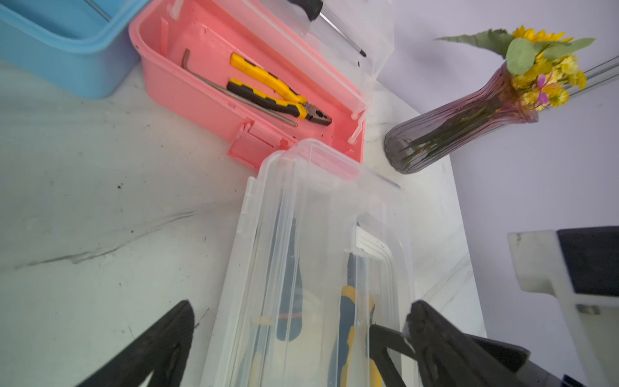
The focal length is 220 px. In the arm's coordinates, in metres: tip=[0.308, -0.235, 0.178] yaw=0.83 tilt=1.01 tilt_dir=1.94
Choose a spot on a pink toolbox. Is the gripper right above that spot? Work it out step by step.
Pink toolbox: pixel (175, 26)
Going straight down, the gripper lands at: (214, 298)
Gap right in the image: about -0.091 m
Gap up in the image: about 0.268 m
Image right, in the arm's axes = (cos(yaw), sin(yaw)) = (cos(0.83), sin(0.83)) = (0.675, 0.738)
Image up, in the arm's axes = (-sin(yaw), cos(yaw)) = (-0.738, 0.675)
Move = gap right * image right + gap up * image up = -0.091 * (0.675, 0.738) + 0.268 * (-0.738, 0.675) = (-0.259, 0.114) m
Target = tip + move = (0.308, -0.235) + (-0.259, 0.114) = (0.049, -0.121) m
Length of the move = sqrt((-0.259)^2 + 0.114^2) = 0.283 m
Lined up (within 0.02 m)? 0.283 >= 0.02, so no
